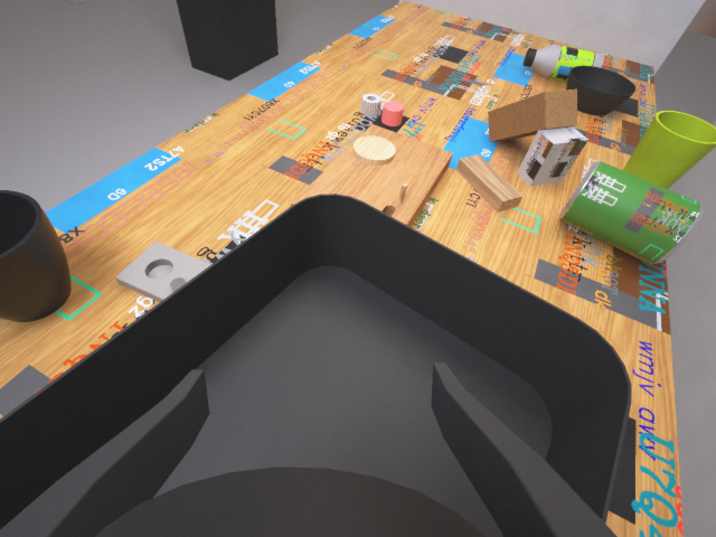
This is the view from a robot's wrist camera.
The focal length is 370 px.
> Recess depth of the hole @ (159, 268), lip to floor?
0.8 cm
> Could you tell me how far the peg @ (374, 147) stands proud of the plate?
0.8 cm
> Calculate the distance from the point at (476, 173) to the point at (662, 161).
20.9 cm
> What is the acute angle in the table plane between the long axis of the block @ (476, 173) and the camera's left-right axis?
65°
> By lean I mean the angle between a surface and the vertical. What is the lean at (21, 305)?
14°
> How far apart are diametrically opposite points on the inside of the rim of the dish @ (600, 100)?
10.4 cm
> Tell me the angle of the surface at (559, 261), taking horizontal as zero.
0°
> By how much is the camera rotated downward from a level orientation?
50°
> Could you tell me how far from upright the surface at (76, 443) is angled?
0°
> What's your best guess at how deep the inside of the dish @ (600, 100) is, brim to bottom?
4.2 cm
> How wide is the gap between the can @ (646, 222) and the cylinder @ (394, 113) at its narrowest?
25.5 cm
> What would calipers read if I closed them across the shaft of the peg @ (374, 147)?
5.2 cm
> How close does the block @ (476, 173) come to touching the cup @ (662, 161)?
15.1 cm
